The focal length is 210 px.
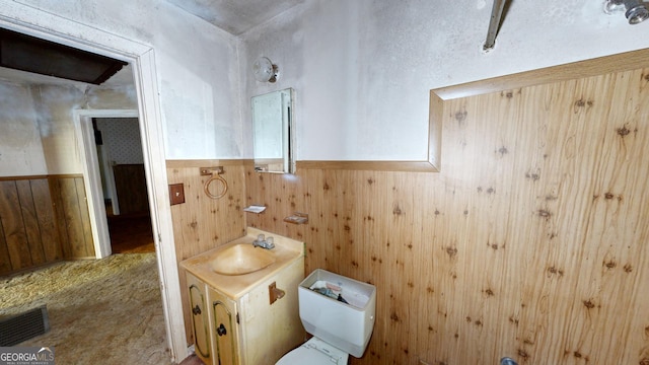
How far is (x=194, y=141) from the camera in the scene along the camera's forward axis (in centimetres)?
153

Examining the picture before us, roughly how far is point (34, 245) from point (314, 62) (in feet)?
13.7

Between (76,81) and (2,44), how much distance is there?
122 cm

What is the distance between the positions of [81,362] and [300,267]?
1.67 metres

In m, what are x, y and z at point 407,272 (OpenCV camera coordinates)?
(0.47, 0.51, 1.18)

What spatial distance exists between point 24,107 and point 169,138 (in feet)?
9.73

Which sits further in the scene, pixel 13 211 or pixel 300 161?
pixel 13 211

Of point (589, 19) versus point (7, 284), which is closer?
point (589, 19)

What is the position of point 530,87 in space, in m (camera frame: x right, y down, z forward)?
(0.83, -0.38, 0.83)

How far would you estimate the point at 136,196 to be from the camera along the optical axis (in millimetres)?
4973

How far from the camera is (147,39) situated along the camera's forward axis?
1266 mm

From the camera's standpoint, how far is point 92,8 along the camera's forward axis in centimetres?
107

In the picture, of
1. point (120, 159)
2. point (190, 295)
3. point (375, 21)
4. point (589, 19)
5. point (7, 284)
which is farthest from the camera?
point (120, 159)

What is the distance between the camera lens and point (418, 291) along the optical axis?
1157 mm

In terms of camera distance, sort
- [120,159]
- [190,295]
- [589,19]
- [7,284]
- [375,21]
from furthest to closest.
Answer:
[120,159], [7,284], [190,295], [375,21], [589,19]

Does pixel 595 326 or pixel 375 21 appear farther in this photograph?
pixel 375 21

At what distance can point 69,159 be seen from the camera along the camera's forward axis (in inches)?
109

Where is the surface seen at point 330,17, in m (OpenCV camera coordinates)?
(0.03, -1.02, 1.28)

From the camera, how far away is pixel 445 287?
42.4 inches

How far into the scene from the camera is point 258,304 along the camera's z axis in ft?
4.07

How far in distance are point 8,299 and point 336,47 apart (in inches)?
156

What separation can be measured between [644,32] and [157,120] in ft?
7.26

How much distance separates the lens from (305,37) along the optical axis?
1.38 meters
